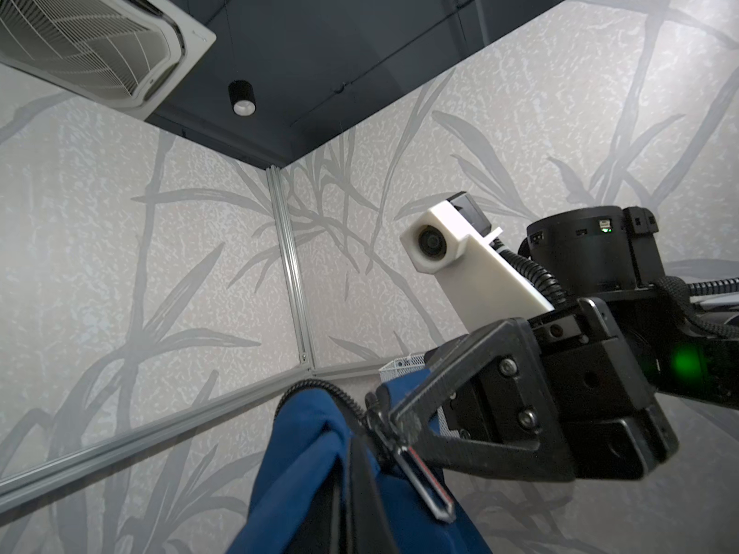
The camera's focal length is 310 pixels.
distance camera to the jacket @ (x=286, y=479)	6.9 centimetres.
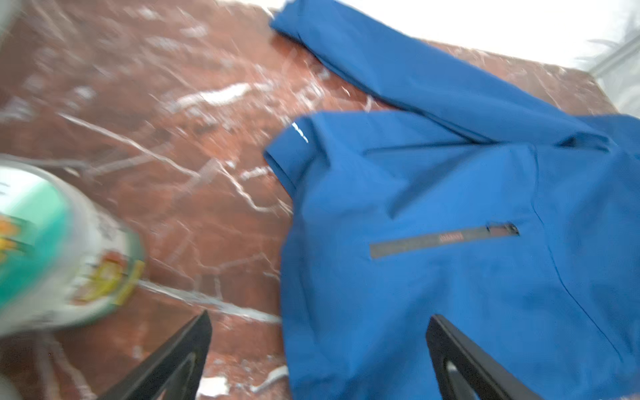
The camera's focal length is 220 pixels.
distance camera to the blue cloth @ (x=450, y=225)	21.1 centimetres.
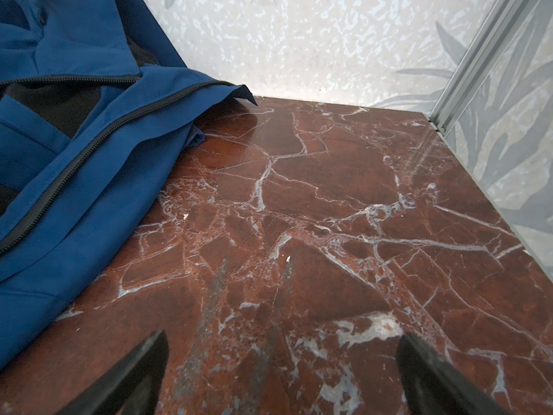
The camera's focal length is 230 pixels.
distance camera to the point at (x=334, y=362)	15.6 centimetres.
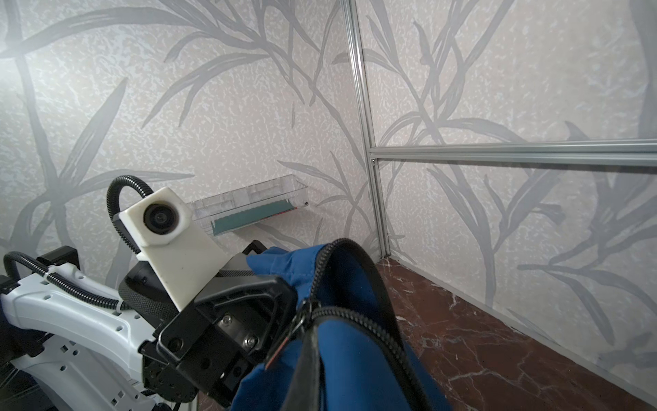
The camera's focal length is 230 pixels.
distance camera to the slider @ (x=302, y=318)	9.8 centimetres.
